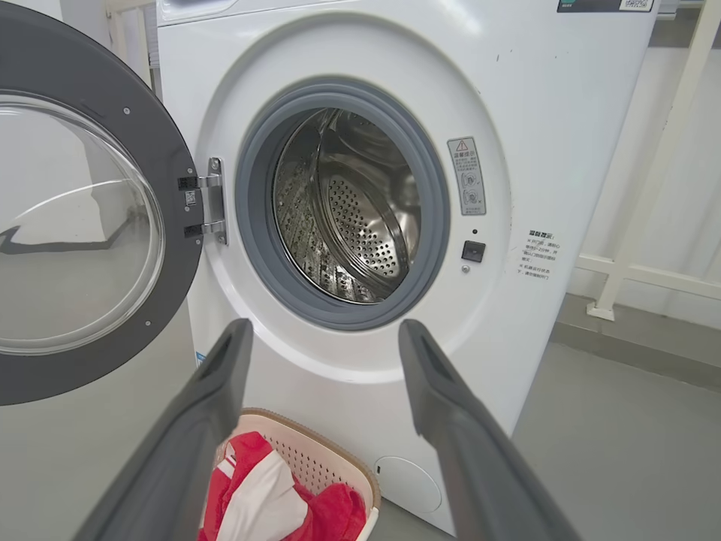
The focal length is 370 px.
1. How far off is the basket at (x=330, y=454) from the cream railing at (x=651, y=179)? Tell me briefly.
108.2 cm or so.
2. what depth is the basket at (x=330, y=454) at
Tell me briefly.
Approximately 53.2 cm.
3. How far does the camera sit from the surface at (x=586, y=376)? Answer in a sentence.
I'd say 101.3 cm.
